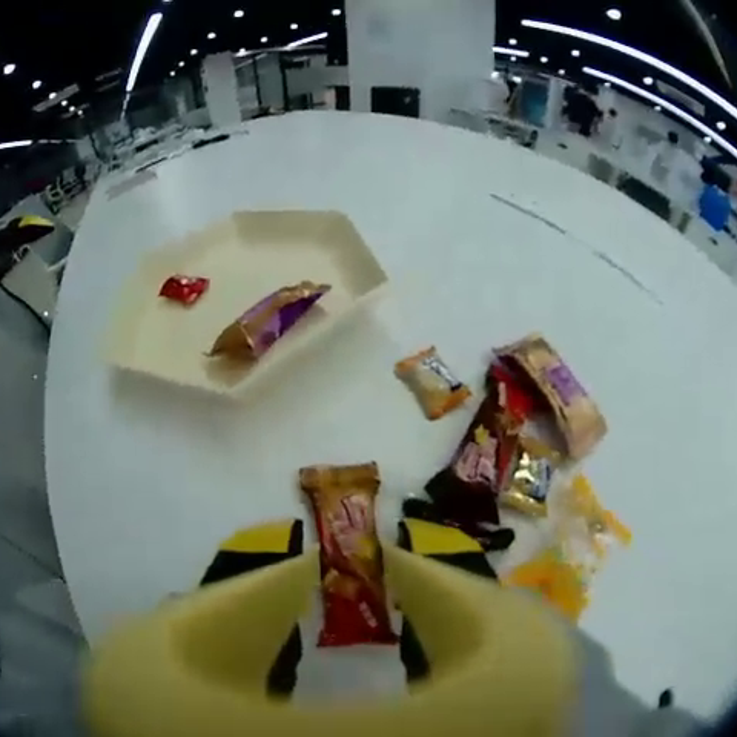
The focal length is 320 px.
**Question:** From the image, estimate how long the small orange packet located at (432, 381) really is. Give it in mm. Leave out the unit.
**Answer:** 39

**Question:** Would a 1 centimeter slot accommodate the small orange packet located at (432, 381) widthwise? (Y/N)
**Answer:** N.

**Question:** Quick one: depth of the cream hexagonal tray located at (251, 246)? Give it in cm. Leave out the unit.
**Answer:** 27.8

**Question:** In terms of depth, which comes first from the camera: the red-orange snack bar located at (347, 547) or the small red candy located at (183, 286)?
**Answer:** red-orange snack bar

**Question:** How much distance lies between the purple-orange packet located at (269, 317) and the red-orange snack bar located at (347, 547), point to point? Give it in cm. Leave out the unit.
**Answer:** 13.4

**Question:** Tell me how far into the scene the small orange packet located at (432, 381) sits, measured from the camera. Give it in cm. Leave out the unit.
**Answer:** 17.2

